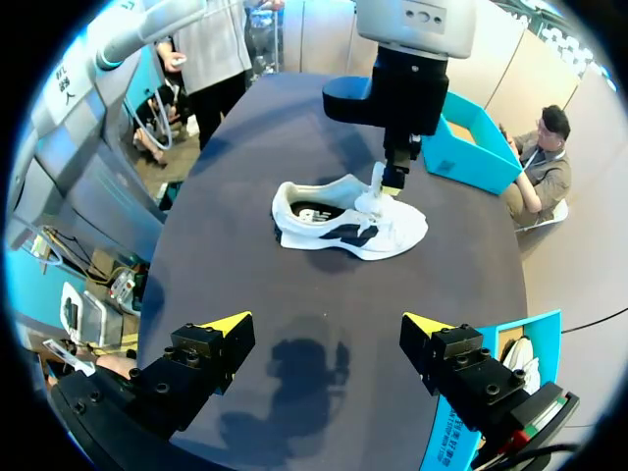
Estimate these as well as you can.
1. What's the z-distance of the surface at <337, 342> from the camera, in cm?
around 32.2 centimetres
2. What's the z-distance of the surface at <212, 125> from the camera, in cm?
around 85.4 centimetres
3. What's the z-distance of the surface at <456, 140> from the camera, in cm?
around 37.8 centimetres
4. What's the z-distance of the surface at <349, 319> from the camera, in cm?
around 34.0 centimetres
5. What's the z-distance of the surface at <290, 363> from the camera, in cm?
around 30.1 centimetres
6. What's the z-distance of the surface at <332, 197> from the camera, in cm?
around 35.6 centimetres
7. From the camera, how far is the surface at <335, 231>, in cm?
around 32.5 centimetres
